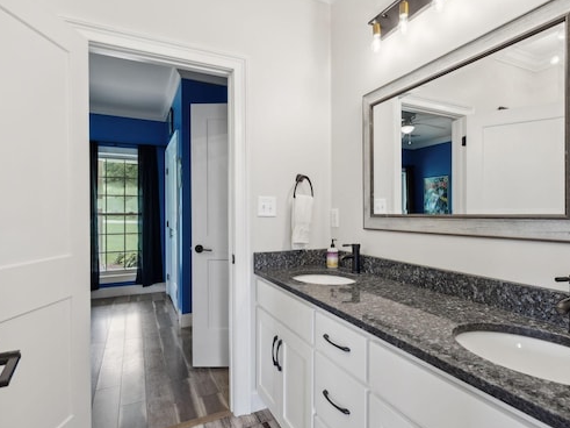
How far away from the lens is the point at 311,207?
211 centimetres

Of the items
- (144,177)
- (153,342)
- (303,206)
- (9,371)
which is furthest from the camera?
(144,177)

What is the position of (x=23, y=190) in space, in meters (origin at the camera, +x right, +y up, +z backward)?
(-1.00, 0.09, -1.34)

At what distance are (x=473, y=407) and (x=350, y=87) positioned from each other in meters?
1.83

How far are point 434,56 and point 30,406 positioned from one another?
224 centimetres

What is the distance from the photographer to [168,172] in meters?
4.69

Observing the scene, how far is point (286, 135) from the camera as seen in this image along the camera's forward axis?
7.03 feet

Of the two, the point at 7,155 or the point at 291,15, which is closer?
the point at 7,155

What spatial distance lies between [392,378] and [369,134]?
135 cm

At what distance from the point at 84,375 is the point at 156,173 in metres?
3.87

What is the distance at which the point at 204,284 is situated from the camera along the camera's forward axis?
107 inches

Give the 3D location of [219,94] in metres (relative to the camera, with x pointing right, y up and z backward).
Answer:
(-0.62, 1.15, -3.29)

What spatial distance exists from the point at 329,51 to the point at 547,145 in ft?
5.24

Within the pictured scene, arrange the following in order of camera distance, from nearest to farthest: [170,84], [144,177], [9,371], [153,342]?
[9,371], [153,342], [170,84], [144,177]

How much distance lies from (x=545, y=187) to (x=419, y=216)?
560 mm

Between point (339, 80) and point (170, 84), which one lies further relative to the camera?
point (170, 84)

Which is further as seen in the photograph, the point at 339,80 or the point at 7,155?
the point at 339,80

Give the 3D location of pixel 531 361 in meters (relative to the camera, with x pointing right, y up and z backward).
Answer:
(0.71, -0.42, -0.94)

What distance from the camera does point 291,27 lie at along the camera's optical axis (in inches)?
85.3

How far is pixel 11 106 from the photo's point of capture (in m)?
1.30

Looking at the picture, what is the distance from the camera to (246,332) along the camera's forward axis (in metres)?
2.04

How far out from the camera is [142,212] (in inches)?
202

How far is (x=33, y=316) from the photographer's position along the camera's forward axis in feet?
4.54
